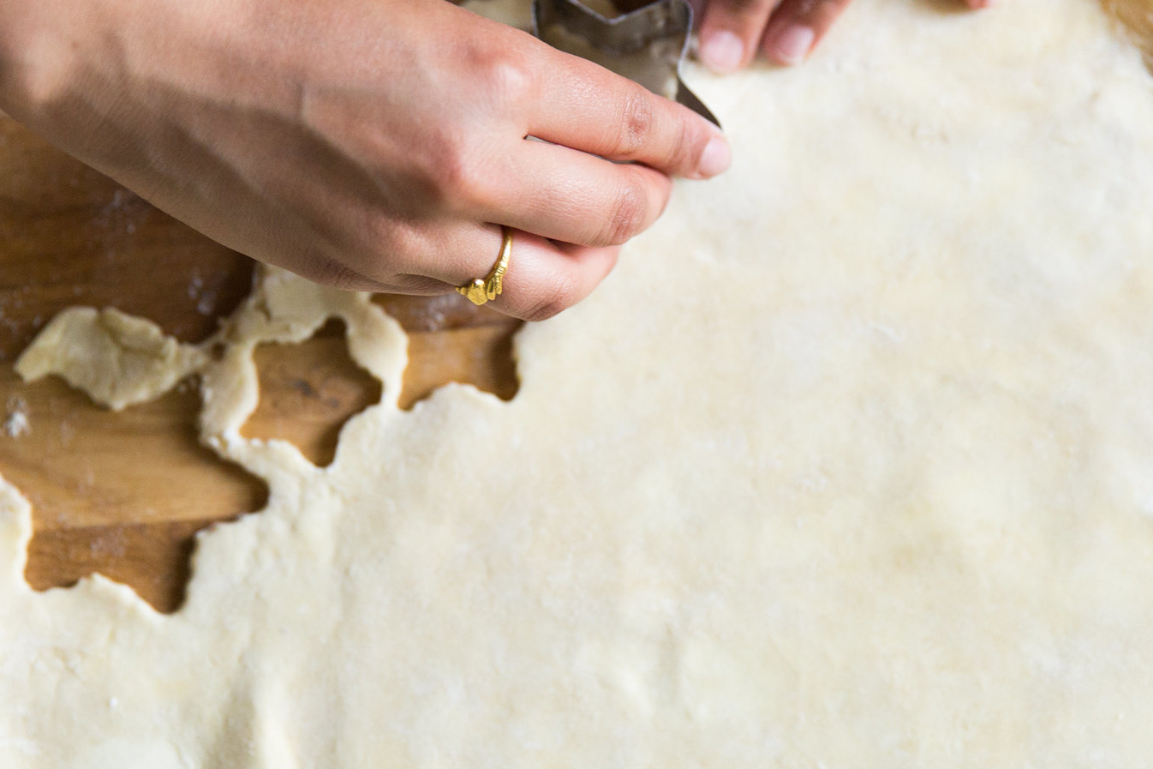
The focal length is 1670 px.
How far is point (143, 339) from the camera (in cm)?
41.4
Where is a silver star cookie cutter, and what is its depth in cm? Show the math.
Location: (624, 41)
Endpoints: (533, 7), (717, 118)
Span in pixels = √((717 - 533)² + (118 - 7)²) = 215 px
True span ≈ 5.3 cm
Distance = focal length · true span / span in pixels = 1670 · 5.3 / 215 = 41.2 cm
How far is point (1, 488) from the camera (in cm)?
40.8
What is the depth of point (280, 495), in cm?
40.5
